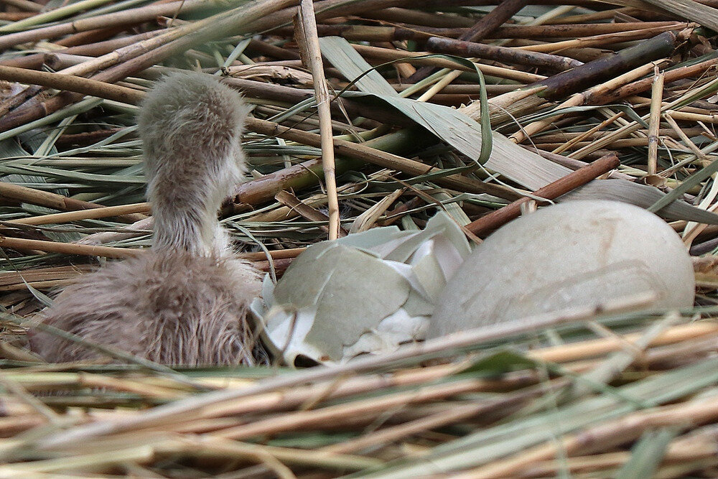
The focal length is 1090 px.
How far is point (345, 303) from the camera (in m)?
0.418
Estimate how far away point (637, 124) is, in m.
0.557
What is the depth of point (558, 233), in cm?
39.6
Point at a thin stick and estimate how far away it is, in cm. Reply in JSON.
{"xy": [545, 193], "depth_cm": 48.1}
